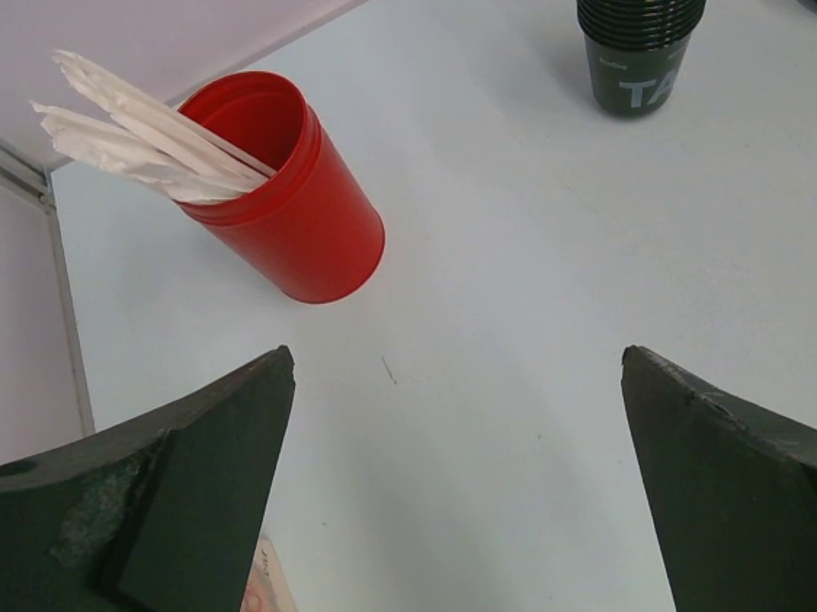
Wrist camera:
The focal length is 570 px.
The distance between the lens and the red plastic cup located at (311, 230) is 0.386 m.
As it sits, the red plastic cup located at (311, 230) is 0.152 m tall.
